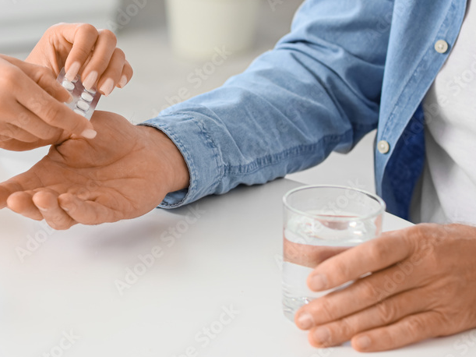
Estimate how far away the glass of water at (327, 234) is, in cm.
178.2
